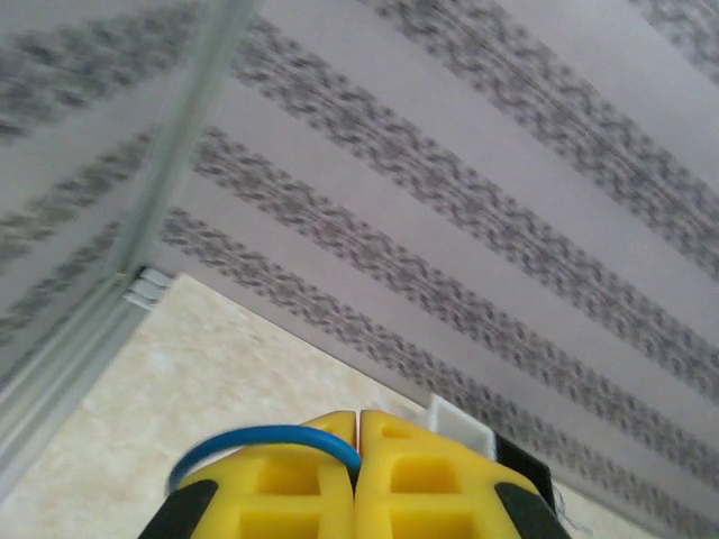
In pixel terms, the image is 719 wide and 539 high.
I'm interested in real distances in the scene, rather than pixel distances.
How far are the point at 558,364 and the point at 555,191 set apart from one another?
0.293 metres

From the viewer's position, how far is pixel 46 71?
0.252m

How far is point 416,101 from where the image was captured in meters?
0.470

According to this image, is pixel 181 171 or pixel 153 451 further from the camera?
pixel 181 171

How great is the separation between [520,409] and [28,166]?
73.4 cm

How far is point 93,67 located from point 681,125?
0.536 meters

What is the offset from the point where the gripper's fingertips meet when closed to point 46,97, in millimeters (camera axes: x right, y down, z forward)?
(-187, -142, 172)

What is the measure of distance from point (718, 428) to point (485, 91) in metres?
0.673

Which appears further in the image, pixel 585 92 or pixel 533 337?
pixel 533 337

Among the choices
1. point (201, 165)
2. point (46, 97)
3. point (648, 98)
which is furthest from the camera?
point (201, 165)

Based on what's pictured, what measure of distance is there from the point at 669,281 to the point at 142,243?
701 millimetres

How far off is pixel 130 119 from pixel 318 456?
41.6 centimetres

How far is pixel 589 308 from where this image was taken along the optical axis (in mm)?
600

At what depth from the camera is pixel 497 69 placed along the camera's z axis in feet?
1.448

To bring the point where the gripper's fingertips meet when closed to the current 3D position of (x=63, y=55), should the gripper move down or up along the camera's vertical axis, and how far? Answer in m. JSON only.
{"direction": "up", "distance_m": 0.163}

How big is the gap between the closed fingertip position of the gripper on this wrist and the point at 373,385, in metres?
0.655

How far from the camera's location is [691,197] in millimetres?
492

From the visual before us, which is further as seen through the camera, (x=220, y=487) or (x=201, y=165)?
(x=201, y=165)

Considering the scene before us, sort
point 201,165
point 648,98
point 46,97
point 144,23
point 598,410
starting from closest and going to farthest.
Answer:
1. point 46,97
2. point 144,23
3. point 648,98
4. point 201,165
5. point 598,410

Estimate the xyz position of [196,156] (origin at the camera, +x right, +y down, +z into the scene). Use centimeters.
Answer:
(-19.2, -14.3, 54.2)

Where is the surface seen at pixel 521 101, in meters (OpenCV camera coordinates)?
(0.177, -0.179, 0.457)

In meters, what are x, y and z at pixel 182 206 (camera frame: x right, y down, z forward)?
(-0.226, -0.090, 0.589)

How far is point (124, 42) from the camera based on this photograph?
1.018 ft

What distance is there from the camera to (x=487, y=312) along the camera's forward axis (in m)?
0.628

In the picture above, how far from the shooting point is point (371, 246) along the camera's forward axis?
58.8cm

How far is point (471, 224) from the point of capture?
21.60 inches

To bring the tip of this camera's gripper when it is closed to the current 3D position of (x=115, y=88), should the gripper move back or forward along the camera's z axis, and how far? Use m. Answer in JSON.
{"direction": "forward", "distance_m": 0.245}
